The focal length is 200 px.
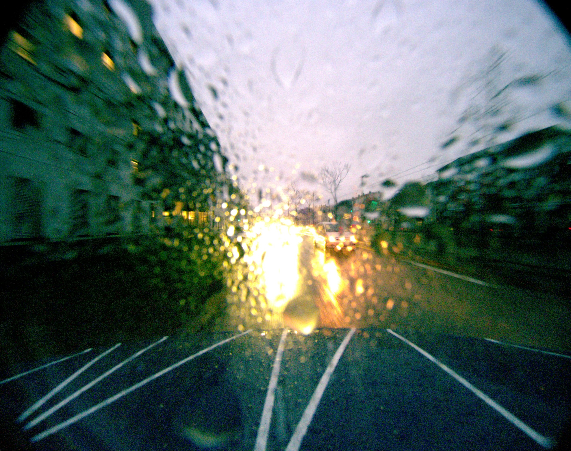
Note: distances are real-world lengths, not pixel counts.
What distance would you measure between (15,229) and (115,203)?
6.48 m

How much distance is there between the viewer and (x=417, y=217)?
5161cm

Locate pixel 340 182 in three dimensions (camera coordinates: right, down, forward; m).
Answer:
(5.22, -4.43, 19.60)

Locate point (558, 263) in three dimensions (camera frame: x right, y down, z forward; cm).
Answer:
(243, 32, 179)

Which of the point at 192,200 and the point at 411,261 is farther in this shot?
the point at 411,261

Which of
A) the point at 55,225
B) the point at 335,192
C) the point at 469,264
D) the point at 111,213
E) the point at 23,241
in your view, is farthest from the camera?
the point at 335,192

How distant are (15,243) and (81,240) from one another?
3268 millimetres

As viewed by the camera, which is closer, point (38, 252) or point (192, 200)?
point (192, 200)

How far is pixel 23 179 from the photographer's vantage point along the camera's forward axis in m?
9.36

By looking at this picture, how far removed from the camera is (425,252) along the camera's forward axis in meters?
8.42

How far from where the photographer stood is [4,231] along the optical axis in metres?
8.63

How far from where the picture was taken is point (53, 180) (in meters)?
10.7

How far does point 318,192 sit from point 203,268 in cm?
2671

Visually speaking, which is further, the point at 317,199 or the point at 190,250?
the point at 317,199

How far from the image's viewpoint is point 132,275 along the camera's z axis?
17.3ft

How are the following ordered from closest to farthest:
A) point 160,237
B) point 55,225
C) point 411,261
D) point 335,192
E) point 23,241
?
point 411,261 → point 23,241 → point 55,225 → point 160,237 → point 335,192

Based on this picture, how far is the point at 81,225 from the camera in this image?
1250 centimetres

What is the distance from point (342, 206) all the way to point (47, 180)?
44.6m

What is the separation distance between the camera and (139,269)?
5811 millimetres

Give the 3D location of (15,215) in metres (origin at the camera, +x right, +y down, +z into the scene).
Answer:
(-12.46, -0.55, 9.21)

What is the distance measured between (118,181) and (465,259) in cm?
2130

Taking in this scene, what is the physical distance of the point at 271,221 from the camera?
635 inches

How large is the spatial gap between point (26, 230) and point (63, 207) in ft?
6.44
